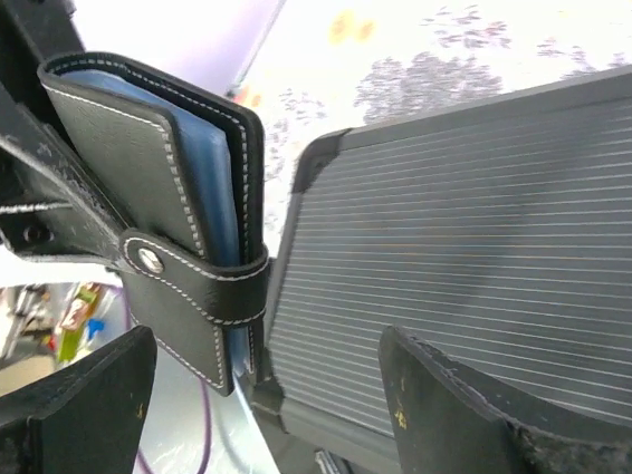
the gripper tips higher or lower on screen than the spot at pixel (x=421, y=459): Higher
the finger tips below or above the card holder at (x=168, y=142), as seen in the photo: Below
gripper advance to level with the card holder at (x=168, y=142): 0.010 metres
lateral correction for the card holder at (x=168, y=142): Left
